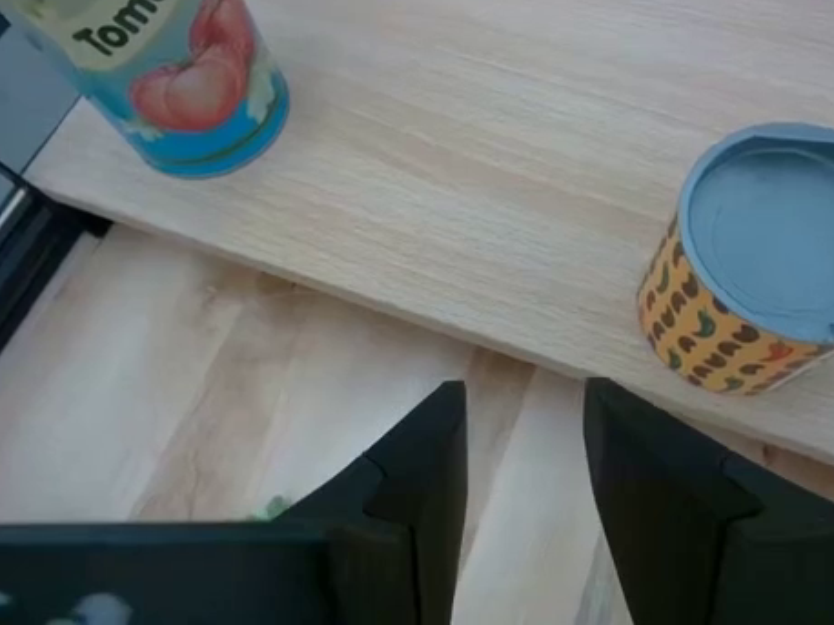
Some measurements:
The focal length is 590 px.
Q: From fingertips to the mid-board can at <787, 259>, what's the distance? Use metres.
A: roughly 0.094 m
